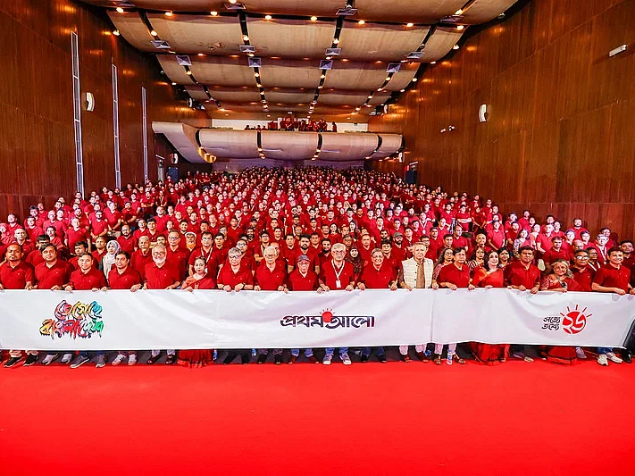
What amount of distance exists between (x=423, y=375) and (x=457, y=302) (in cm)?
113

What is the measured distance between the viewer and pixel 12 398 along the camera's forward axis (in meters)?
4.01

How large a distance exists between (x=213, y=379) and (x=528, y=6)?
1490 cm

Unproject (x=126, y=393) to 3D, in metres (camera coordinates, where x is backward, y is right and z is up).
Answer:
(-4.21, -2.25, -1.83)

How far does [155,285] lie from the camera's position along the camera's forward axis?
5.33 metres

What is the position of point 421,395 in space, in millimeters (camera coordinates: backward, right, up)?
(-4398, 1236, -1868)

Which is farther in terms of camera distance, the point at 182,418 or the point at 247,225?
the point at 247,225

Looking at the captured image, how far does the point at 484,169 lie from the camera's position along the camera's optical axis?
14993 millimetres

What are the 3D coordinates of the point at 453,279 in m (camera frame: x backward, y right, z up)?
(-5.54, 2.02, -0.61)

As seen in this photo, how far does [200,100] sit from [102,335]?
88.9 feet

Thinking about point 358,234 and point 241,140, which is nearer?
point 358,234

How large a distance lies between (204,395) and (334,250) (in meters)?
2.55

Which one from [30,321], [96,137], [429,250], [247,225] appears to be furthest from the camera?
[96,137]

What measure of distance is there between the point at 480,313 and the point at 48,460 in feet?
17.1

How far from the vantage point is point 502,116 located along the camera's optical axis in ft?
45.4

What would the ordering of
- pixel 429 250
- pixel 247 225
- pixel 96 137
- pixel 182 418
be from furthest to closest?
pixel 96 137 → pixel 247 225 → pixel 429 250 → pixel 182 418

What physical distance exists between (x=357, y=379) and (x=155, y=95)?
21614mm

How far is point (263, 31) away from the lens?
1538 cm

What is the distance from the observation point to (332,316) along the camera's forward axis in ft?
16.7

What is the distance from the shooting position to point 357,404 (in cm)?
415

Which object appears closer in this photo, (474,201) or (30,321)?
(30,321)

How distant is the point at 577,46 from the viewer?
34.0ft

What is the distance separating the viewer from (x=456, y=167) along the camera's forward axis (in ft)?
56.6
